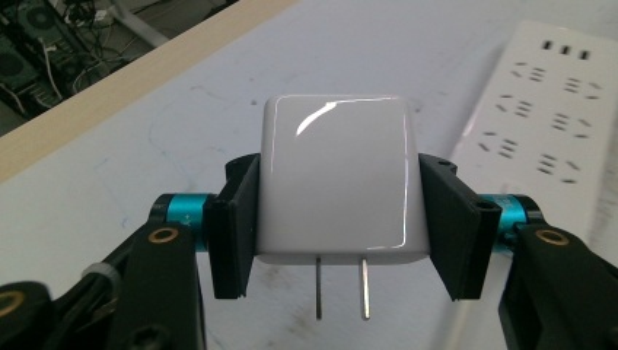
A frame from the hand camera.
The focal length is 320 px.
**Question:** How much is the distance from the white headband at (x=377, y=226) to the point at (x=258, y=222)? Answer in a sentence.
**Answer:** No white headband in view, so I can't say.

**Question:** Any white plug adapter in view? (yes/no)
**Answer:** Yes

